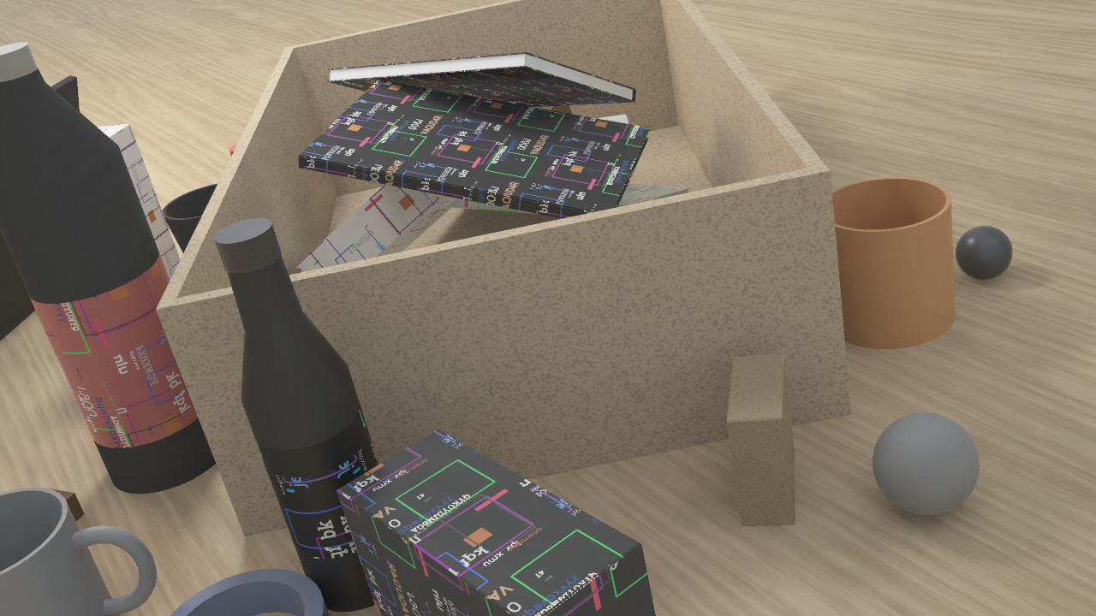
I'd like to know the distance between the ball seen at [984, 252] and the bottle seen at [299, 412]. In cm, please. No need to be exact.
~51 centimeters
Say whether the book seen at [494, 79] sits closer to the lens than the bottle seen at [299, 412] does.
no
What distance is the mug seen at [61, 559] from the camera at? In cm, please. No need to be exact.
~66 centimeters
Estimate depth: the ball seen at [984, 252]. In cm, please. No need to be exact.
~85 centimeters
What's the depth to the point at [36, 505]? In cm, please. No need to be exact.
~70 centimeters
